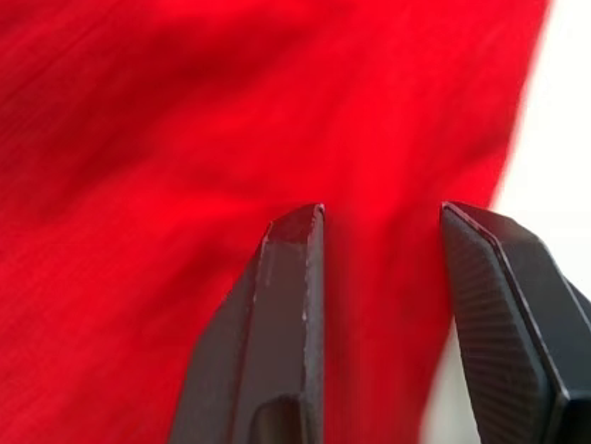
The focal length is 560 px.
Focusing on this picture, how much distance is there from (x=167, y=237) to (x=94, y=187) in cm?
1.5

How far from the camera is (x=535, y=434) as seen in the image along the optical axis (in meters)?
0.062

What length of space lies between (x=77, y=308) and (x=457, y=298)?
59 millimetres

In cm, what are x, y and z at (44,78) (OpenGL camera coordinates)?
(-3.9, 2.2, -8.6)

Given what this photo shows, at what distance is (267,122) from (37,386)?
0.055m

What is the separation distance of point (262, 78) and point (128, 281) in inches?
1.65

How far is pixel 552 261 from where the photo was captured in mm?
70

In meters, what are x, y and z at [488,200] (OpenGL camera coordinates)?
(0.036, 0.004, -0.103)

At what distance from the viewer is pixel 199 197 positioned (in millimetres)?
96

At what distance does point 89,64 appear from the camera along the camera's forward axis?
8.8 cm

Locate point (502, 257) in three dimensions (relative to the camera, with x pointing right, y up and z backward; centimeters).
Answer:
(2.7, -0.5, -7.2)

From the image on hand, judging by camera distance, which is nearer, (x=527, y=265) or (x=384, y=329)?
(x=527, y=265)

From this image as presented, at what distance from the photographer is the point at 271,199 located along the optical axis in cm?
9.9

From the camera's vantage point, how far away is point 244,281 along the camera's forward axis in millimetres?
76

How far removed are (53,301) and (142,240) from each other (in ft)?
0.053

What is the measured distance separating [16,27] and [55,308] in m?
0.043

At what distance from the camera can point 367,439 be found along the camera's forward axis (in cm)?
9.4

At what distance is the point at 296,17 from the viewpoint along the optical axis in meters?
0.101

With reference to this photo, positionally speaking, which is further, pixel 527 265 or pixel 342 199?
pixel 342 199

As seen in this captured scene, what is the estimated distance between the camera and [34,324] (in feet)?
0.290
